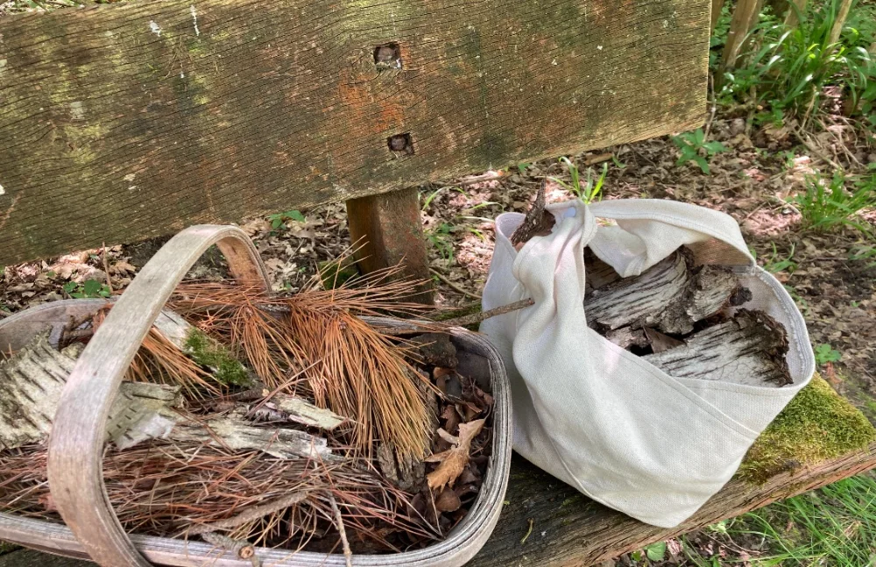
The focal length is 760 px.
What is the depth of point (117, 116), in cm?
64.6
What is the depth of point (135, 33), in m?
0.630
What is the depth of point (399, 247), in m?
0.817
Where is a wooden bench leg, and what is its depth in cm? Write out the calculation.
Location: (391, 237)
Opposite edges: (368, 196), (431, 303)
Size in the image = sqrt((431 - 368)**2 + (303 - 196)**2) = 124 px
Real size ~ 13.4 cm
Depth = focal length * real size / size in the image = 760 * 13.4 / 124 = 82.1 cm
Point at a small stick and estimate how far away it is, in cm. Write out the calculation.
Location: (455, 321)
Opposite edges: (380, 331), (533, 303)
Size in the image = sqrt((533 - 380)**2 + (331 - 303)**2) = 156 px
Real size ~ 14.3 cm
Depth = focal length * real size / size in the image = 760 * 14.3 / 156 = 69.7 cm
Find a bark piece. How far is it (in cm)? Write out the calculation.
Location: (251, 438)
Opposite edges: (174, 426), (330, 450)
Size in the image = sqrt((330 - 174)**2 + (450 - 426)**2) = 158 px
Real size ~ 12.5 cm
Depth = focal length * real size / size in the image = 760 * 12.5 / 158 = 60.1 cm
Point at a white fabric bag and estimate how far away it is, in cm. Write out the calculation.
Location: (609, 383)
Opposite edges: (551, 207), (698, 506)
Size in the image = sqrt((698 - 551)**2 + (506 - 207)**2) = 333 px
Real size ~ 28.6 cm
Depth = focal length * real size / size in the image = 760 * 28.6 / 333 = 65.3 cm
